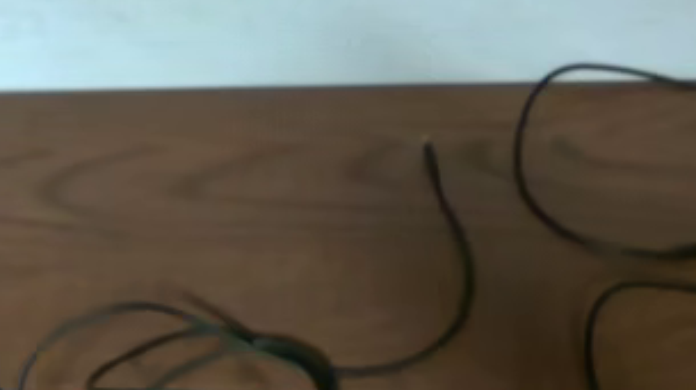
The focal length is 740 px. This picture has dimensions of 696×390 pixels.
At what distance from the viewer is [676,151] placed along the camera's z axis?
0.599 meters

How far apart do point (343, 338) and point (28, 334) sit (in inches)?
8.37

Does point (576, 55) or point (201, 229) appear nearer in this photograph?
point (201, 229)

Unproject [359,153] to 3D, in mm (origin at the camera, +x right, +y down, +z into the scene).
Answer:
(10, -34, 600)

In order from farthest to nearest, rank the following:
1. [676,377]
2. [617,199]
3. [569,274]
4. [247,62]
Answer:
[247,62] → [617,199] → [569,274] → [676,377]

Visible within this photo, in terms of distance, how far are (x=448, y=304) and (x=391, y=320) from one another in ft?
0.137

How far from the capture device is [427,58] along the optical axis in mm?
617

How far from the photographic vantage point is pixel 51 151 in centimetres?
60.1

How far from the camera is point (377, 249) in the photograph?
0.548 m

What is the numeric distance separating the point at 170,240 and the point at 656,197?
0.373 meters

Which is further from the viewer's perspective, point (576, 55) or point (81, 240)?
point (576, 55)

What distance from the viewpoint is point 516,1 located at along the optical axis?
57.1 cm

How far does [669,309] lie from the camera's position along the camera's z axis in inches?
20.41

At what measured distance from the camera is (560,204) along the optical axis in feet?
1.873

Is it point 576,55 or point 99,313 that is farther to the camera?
point 576,55

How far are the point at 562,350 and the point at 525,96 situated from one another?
23.2 cm

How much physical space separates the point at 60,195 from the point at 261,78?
187 mm

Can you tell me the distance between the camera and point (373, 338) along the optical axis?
0.507m

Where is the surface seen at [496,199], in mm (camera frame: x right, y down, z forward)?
(115, 3, 572)

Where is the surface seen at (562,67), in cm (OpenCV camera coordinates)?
(18.6, -11.1, 63.0)

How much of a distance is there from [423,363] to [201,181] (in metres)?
0.222

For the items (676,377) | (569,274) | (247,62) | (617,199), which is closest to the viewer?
(676,377)

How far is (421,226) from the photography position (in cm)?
55.9
